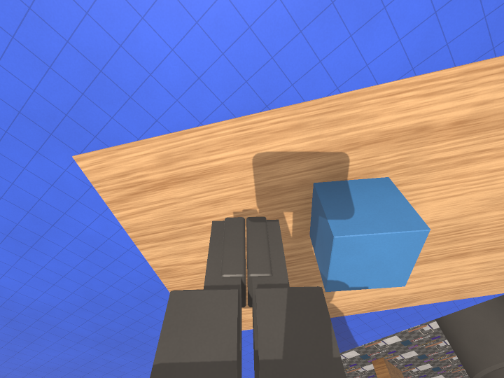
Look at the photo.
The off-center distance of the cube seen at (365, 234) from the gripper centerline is 2.2 inches to the right.
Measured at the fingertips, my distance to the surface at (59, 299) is 7.8 inches.
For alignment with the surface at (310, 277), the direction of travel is right.
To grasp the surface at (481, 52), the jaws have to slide right.
